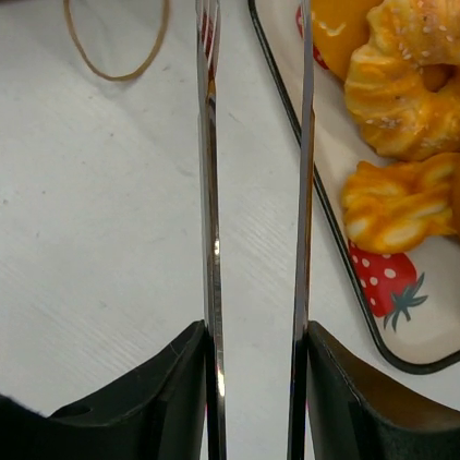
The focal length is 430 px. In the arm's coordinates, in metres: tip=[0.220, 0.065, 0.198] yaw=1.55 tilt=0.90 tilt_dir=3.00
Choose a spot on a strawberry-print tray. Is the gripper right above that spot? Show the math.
Strawberry-print tray: at (415, 294)
Spot straight below the gripper: (223, 293)
Gap right in the picture ≈ 0.159 m
Gap up in the picture ≈ -0.002 m
Picture right, in the arm's axes = (cos(yaw), sin(yaw)) = (cos(1.55), sin(1.55)) = (0.021, 1.000)
Picture up, in the arm's axes = (-sin(yaw), cos(yaw)) = (-1.000, 0.021)
Move = gap right * picture right + gap up * picture up = 0.159 * (0.021, 1.000) + (-0.002) * (-1.000, 0.021) = (0.005, 0.159) m
Target = tip + move = (0.220, 0.065) + (0.005, 0.159) = (0.225, 0.224) m
Length of the move = sqrt(0.005^2 + 0.159^2) = 0.159 m
Lined up (within 0.02 m)? 0.159 >= 0.02, so no
